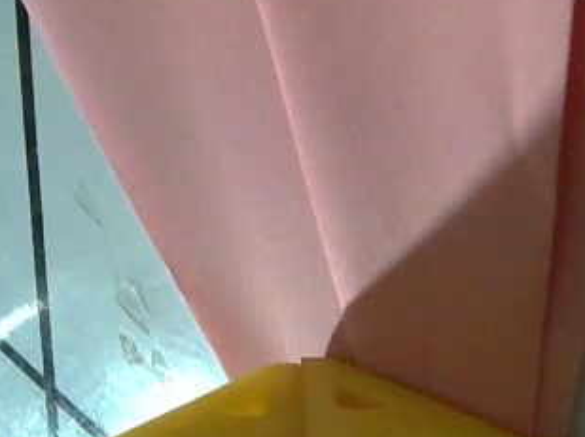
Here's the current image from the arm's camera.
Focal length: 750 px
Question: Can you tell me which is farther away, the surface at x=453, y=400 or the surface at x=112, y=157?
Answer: the surface at x=112, y=157

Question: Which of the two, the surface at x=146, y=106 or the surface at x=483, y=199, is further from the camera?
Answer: the surface at x=146, y=106

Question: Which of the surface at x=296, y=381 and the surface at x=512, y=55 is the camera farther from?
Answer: the surface at x=296, y=381

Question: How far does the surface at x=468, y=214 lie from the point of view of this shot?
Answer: around 7.2 centimeters

